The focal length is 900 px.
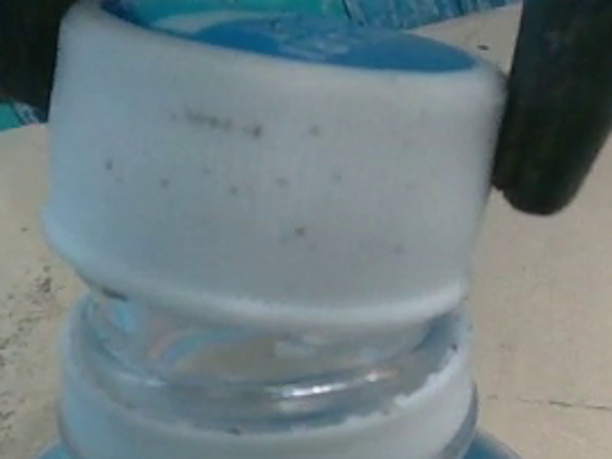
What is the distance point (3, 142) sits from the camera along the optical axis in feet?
2.334

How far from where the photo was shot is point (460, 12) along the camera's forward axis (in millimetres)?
667

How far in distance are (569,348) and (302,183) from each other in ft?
0.933

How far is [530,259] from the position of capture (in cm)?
36.3

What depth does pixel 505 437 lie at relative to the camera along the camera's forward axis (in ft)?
0.946

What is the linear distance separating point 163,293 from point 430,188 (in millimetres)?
16

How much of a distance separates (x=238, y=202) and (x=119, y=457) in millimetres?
20

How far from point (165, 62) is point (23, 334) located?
428 mm

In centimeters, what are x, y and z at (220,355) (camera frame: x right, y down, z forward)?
(-0.5, 0.8, 5.3)

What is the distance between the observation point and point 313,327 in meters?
0.051

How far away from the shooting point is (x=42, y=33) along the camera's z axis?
64 millimetres

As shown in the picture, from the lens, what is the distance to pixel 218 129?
4.8cm

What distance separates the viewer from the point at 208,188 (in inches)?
1.90

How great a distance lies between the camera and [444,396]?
2.32 inches

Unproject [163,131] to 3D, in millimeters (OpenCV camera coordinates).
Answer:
(-8, -5, 49)

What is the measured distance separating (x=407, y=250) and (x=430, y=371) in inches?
0.40

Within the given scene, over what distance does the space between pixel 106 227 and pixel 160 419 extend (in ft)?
0.041

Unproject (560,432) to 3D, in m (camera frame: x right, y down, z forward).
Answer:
(0.081, 0.065, 0.283)
